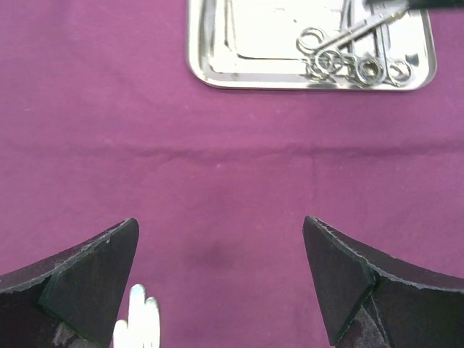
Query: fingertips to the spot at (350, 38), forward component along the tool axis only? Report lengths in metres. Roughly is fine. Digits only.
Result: 0.21
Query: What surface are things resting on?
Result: A purple cloth
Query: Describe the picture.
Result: A gripper's dark jaws reach over a purple cloth, with a tray of ring-handled metal instruments at the top, a dark shape partly over it, and pale finger-like tips at the lower left.
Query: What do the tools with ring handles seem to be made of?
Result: They seem to be made of shiny metal.
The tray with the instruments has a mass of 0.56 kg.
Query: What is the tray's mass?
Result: The tray's mass is 0.56 kg.
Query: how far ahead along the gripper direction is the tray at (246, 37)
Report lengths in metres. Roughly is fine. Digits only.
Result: 0.21
